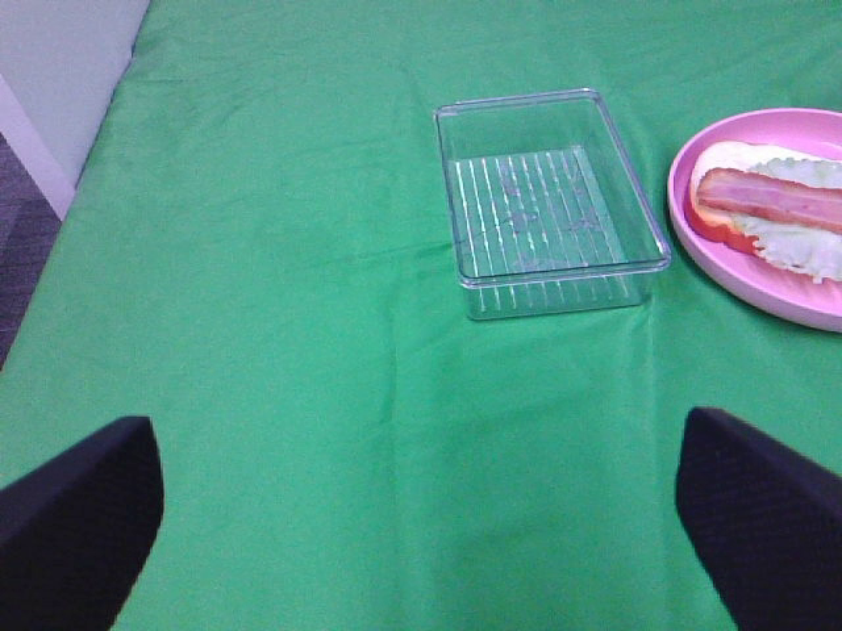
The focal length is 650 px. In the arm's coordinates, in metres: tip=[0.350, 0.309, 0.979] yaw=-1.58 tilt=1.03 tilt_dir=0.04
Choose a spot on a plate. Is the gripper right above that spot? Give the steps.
Plate: at (791, 296)
Spot straight below the gripper: below the picture
Offset right in the picture ~ 0.232 m
Offset up in the picture ~ 0.207 m
Picture right, in the arm's axes = (cos(yaw), sin(yaw)) = (cos(-1.58), sin(-1.58)) = (-0.009, -1.000)
Picture up, in the arm's axes = (-sin(yaw), cos(yaw)) = (1.000, -0.009)
Move = offset right * picture right + offset up * picture up = 0.232 * (-0.009, -1.000) + 0.207 * (1.000, -0.009) = (0.205, -0.234) m
Goal = tip + move = (0.350, 0.309) + (0.205, -0.234) = (0.555, 0.075) m
Length of the move = sqrt(0.205**2 + (-0.234)**2) = 0.311 m
Lined up (within 0.02 m)? 0.311 >= 0.02, so no
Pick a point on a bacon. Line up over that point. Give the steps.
Bacon: at (726, 189)
Spot straight below the gripper: below the picture
Offset right in the picture ~ 0.206 m
Offset up in the picture ~ 0.286 m
Picture right, in the arm's axes = (cos(yaw), sin(yaw)) = (cos(-1.58), sin(-1.58)) = (-0.009, -1.000)
Picture up, in the arm's axes = (-sin(yaw), cos(yaw)) = (1.000, -0.009)
Move = offset right * picture right + offset up * picture up = 0.206 * (-0.009, -1.000) + 0.286 * (1.000, -0.009) = (0.284, -0.209) m
Goal = tip + move = (0.350, 0.309) + (0.284, -0.209) = (0.634, 0.100) m
Length of the move = sqrt(0.284**2 + (-0.209)**2) = 0.353 m
Lined up before moving (within 0.02 m)? 0.353 >= 0.02, so no
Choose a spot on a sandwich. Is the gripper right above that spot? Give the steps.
Sandwich: at (767, 200)
Spot straight below the gripper: below the picture
Offset right in the picture ~ 0.230 m
Offset up in the picture ~ 0.273 m
Picture right, in the arm's axes = (cos(yaw), sin(yaw)) = (cos(-1.58), sin(-1.58)) = (-0.009, -1.000)
Picture up, in the arm's axes = (-sin(yaw), cos(yaw)) = (1.000, -0.009)
Move = offset right * picture right + offset up * picture up = 0.230 * (-0.009, -1.000) + 0.273 * (1.000, -0.009) = (0.271, -0.232) m
Goal = tip + move = (0.350, 0.309) + (0.271, -0.232) = (0.621, 0.077) m
Length of the move = sqrt(0.271**2 + (-0.232)**2) = 0.357 m
Lined up (within 0.02 m)? 0.357 >= 0.02, so no
